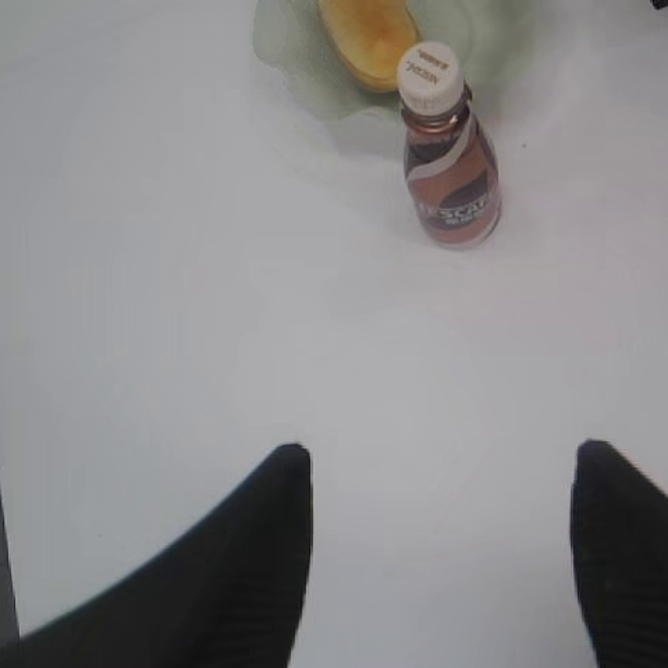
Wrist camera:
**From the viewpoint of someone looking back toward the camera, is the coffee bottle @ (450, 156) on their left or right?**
left

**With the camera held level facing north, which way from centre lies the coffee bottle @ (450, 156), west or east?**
east

